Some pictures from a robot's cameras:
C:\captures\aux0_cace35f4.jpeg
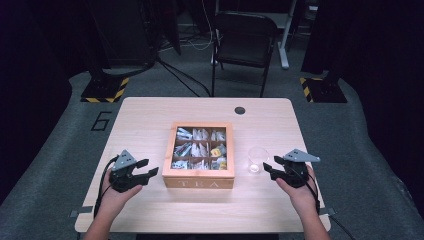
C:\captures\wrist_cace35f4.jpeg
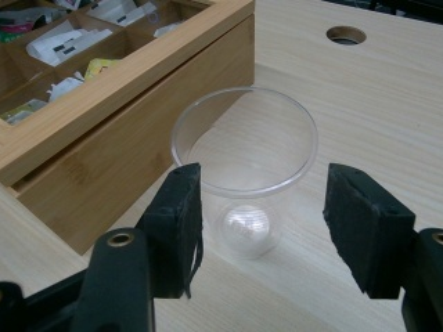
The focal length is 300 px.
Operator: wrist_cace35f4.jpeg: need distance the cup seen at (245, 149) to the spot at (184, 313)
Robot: 4.1 inches
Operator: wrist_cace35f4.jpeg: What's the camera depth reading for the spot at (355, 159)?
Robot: 9.7 inches
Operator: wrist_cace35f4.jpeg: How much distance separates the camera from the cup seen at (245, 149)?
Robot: 7.1 inches
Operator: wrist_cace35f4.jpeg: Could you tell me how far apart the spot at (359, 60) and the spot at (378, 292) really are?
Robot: 12.9 inches
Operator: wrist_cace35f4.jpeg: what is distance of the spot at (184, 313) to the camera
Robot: 7.2 inches
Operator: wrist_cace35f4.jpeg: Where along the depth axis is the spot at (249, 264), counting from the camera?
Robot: 7.8 inches
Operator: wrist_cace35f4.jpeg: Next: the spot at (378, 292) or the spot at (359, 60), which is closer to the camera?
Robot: the spot at (378, 292)
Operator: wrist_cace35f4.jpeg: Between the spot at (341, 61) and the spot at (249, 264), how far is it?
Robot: 10.3 inches
